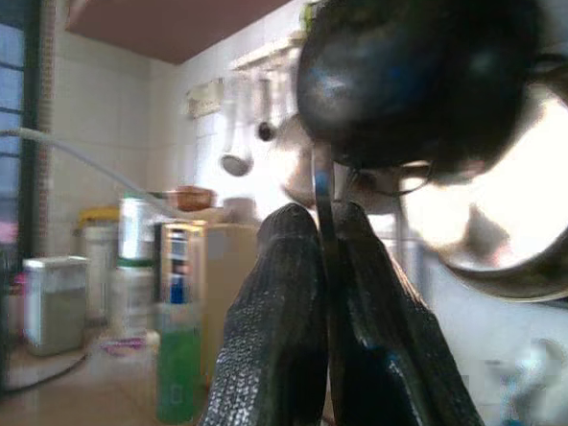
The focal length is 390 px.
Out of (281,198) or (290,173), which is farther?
(281,198)

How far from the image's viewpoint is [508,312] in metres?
0.471

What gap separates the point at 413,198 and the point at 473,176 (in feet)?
0.289

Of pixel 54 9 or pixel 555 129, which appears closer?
pixel 555 129

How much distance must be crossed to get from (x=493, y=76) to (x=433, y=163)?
0.380 ft

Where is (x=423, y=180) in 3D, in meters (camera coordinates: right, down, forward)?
(0.177, -0.041, 0.487)

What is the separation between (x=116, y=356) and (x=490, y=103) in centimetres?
73.0

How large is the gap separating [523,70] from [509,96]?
29 millimetres

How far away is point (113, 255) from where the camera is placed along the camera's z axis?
1.058 meters

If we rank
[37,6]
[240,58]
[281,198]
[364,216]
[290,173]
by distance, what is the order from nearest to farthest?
[364,216], [290,173], [281,198], [240,58], [37,6]

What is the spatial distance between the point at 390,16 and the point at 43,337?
869mm

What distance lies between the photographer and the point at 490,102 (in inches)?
15.49

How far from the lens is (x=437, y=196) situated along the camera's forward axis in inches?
18.73

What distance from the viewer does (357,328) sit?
0.061 meters

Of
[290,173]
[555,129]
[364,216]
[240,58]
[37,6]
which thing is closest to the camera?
[364,216]

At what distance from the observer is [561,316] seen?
0.434 meters

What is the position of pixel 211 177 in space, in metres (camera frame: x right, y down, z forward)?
(-0.181, -0.090, 0.969)

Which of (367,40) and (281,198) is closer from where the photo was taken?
(367,40)

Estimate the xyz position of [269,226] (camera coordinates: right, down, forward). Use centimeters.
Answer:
(-0.3, 0.3, 8.3)

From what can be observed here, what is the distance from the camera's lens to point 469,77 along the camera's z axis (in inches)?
15.08

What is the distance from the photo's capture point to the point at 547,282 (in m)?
0.394

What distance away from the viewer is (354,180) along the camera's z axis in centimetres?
55.6

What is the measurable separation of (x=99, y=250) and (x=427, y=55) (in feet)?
3.134
